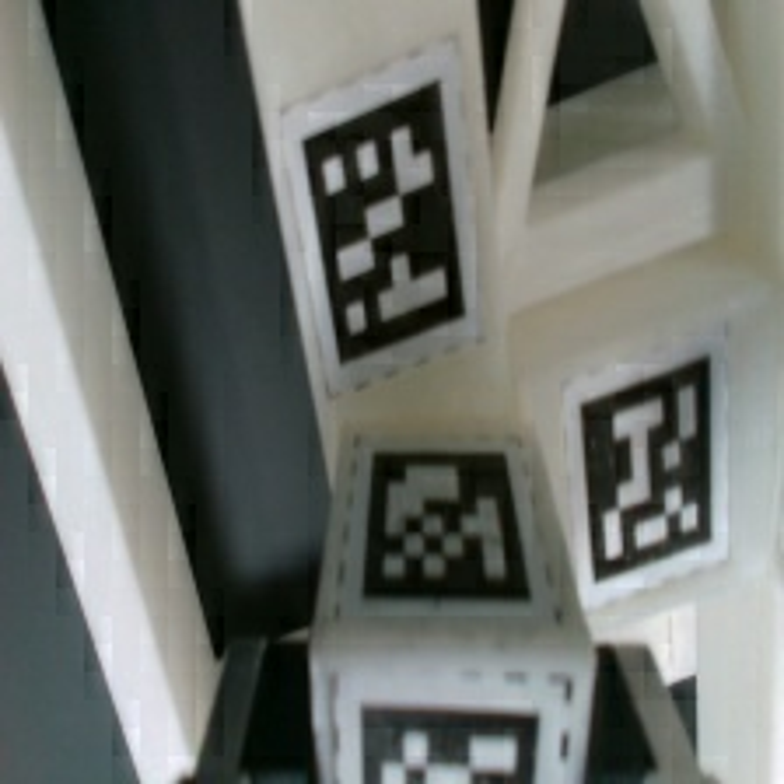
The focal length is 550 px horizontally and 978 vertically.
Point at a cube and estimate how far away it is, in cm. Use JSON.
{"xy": [449, 642], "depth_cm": 5.9}
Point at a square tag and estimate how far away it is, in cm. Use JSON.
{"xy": [376, 166], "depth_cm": 7.7}
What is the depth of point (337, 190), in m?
0.078
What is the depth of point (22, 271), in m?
0.156
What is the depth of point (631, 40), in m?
0.169
